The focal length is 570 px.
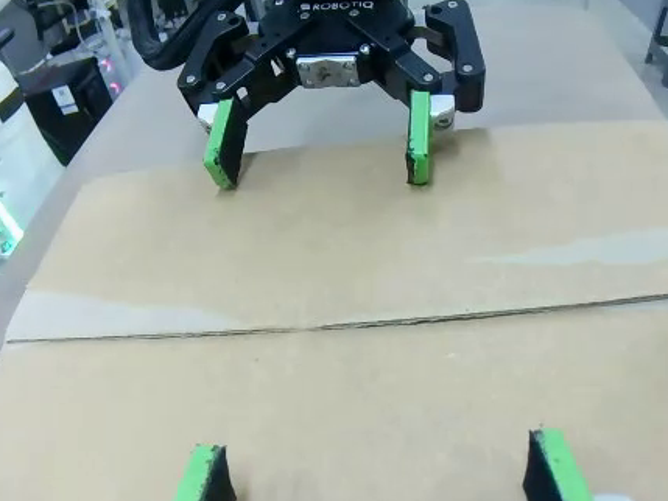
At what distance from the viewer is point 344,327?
0.640 ft

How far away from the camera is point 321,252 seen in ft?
0.74

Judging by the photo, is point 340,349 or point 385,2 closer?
point 340,349

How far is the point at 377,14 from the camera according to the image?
10.92 inches

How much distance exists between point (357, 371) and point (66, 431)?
106 mm

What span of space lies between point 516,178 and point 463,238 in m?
0.05

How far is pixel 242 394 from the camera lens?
0.18 meters

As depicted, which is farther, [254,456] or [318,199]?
[318,199]

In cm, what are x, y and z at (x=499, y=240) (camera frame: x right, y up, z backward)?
(6.5, 0.5, -21.7)

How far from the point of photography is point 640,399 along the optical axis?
15.9cm

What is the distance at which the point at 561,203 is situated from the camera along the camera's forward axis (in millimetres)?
229

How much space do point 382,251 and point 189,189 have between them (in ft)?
0.37

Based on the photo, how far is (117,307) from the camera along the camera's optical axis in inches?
8.80

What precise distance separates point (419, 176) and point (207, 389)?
0.12m

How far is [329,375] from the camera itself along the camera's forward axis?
0.18 m

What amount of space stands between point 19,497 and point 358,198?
18.1 centimetres

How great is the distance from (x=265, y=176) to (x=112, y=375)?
12.3cm

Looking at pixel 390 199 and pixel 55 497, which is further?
pixel 390 199

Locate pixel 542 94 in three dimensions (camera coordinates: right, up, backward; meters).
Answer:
(0.189, 0.146, -0.484)

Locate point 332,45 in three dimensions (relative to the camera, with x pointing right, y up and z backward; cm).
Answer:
(-0.1, 10.5, -28.0)

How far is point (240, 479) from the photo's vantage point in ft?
0.51
